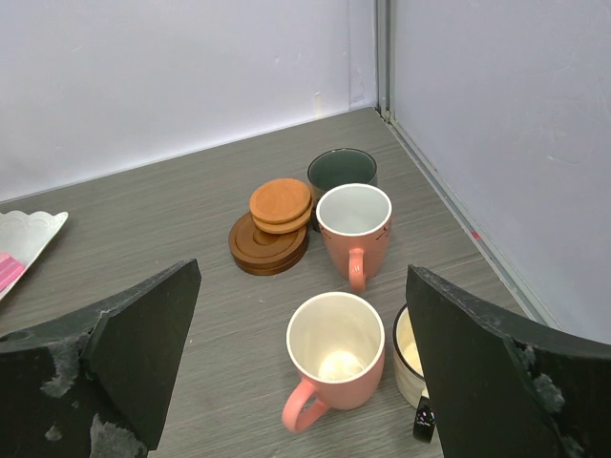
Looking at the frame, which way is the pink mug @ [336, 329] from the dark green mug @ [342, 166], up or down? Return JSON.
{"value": "down"}

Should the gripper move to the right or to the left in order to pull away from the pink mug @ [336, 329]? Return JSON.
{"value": "left"}

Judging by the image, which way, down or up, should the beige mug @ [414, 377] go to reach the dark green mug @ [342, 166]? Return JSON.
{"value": "up"}

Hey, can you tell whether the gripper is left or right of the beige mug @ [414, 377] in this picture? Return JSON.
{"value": "left"}

